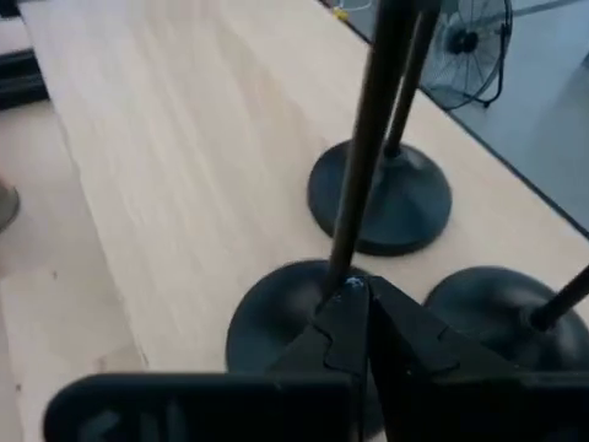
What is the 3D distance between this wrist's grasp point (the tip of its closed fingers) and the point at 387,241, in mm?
59

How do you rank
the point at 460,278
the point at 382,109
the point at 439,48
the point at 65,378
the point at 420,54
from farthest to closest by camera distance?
the point at 439,48 → the point at 65,378 → the point at 460,278 → the point at 420,54 → the point at 382,109

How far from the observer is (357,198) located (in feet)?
0.26

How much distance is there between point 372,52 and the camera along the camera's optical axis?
5.8 cm

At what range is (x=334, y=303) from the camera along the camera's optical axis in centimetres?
8.3

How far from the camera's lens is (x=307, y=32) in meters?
0.28

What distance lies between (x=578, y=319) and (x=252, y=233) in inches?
5.33

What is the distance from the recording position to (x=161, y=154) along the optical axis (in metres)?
0.20

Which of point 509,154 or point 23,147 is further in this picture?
point 509,154

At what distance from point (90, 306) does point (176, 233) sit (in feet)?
0.59

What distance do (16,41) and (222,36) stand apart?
0.38 metres

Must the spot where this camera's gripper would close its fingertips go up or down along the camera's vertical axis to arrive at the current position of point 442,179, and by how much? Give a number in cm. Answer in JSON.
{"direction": "up", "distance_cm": 3.8}

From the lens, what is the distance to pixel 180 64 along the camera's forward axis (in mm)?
249

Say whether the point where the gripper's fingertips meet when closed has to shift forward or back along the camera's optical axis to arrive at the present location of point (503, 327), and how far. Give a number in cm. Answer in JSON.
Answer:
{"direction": "forward", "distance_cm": 2.6}

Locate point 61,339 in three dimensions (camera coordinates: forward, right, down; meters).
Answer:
(0.297, -0.167, 0.086)

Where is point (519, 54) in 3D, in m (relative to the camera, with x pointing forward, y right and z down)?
(2.078, 1.250, -0.923)

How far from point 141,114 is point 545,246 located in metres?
0.22

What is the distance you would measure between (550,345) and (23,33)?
2.072ft

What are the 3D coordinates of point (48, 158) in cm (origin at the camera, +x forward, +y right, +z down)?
(40.2, -23.9, -6.1)

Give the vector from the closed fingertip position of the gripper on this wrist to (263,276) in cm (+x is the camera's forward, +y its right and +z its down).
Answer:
(5.7, -3.2, 0.4)

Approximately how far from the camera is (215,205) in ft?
0.61

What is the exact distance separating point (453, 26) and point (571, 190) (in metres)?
0.81

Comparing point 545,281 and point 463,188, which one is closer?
point 545,281

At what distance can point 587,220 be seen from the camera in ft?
4.58

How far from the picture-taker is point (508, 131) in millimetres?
1696

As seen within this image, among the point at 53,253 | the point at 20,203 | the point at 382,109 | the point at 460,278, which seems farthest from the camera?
the point at 20,203

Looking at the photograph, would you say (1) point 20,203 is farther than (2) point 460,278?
Yes
